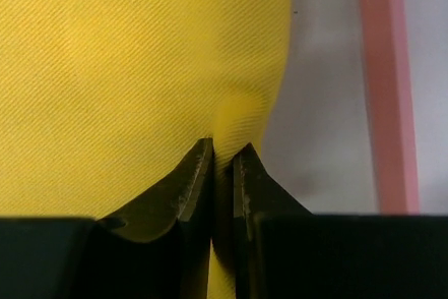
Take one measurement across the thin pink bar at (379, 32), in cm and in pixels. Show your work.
Real size ≈ 1.7 cm
Endpoints: (363, 34), (405, 30)
Size in pixels = √((405 − 363)² + (34 − 30)²) = 42 px
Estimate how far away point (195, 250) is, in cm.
9.3
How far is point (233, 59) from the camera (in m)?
0.137
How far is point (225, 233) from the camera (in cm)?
11.9
